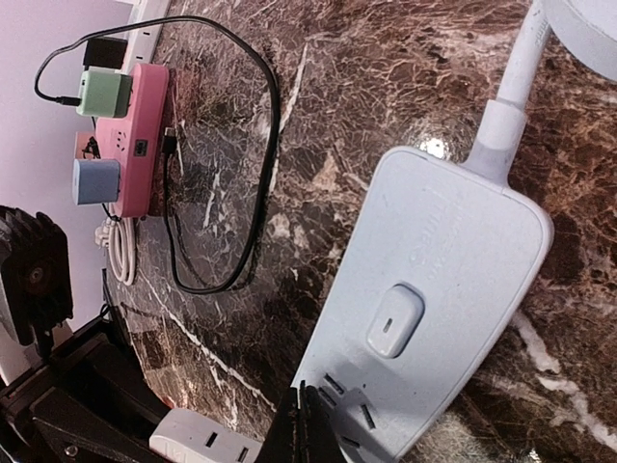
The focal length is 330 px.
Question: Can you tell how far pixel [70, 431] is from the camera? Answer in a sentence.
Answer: Measured from the camera, pixel [70, 431] is 0.095 m away.

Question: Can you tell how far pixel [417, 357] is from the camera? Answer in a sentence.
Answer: Measured from the camera, pixel [417, 357] is 0.066 m away.

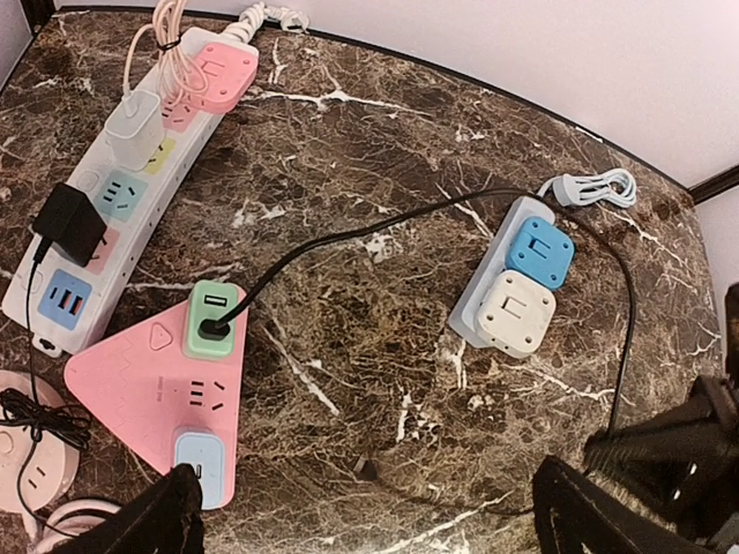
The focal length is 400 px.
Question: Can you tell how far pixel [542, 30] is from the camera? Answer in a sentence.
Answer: Measured from the camera, pixel [542, 30] is 0.377 m away.

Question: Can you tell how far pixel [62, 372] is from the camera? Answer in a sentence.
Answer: Measured from the camera, pixel [62, 372] is 0.226 m away.

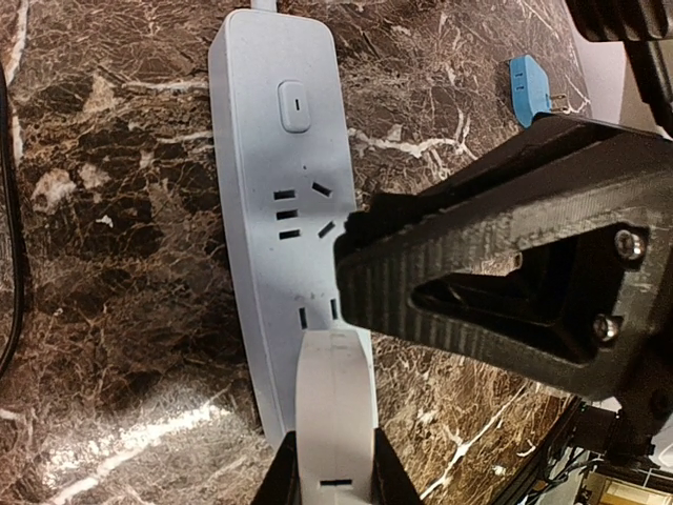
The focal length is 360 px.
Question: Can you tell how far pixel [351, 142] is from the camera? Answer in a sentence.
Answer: Measured from the camera, pixel [351, 142] is 0.162 m away.

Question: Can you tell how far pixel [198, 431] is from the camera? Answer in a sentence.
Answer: Measured from the camera, pixel [198, 431] is 0.126 m away.

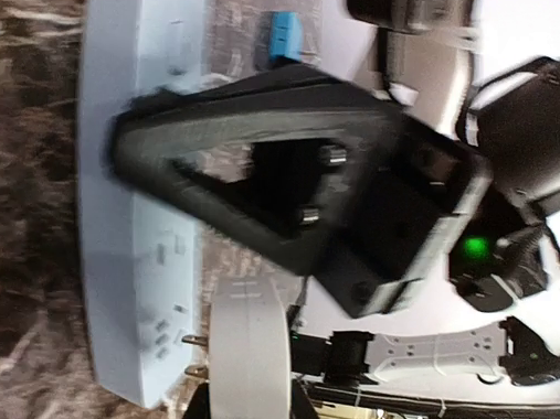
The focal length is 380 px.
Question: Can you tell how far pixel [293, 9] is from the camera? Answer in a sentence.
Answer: Measured from the camera, pixel [293, 9] is 0.384 m away.

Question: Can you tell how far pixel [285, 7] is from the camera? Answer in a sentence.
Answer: Measured from the camera, pixel [285, 7] is 0.353 m away.

